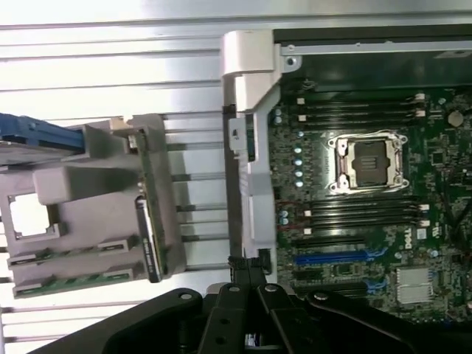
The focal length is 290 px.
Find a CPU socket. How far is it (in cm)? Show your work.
Location: (367, 158)
Edge pixels: (335, 163), (401, 161)
Size in the image = √((401 − 335)² + (163 − 161)²) = 66 px
Physical size ≈ 8.5 cm
Depth = focal length × physical size ÷ size in the image = 290 × 8.5 ÷ 66 = 37.3 cm
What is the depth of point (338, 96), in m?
0.362
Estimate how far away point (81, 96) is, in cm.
37.1
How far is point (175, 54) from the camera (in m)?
0.376
